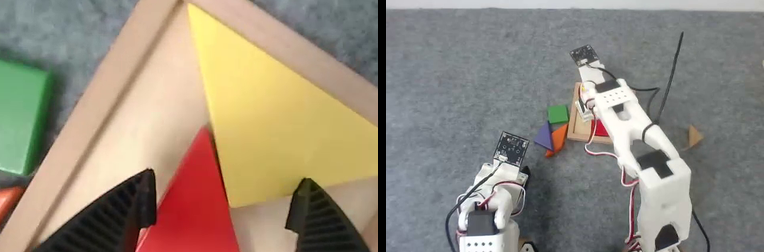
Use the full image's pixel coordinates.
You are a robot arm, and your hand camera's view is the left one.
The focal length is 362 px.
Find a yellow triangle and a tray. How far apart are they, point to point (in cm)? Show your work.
Yellow triangle: pixel (272, 121), depth ≈ 12.1 cm
Tray: pixel (101, 121), depth ≈ 12.3 cm
Gap across the image ≈ 5.8 cm
Depth gap = 12.3 - 12.1 = 0.2 cm
Straight-line distance = √(gap across the image² + depth gap²) = √(5.8² + 0.2²) = 5.8 cm
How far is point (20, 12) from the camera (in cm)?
12.1
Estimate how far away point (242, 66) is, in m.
0.119
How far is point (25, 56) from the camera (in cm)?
12.4
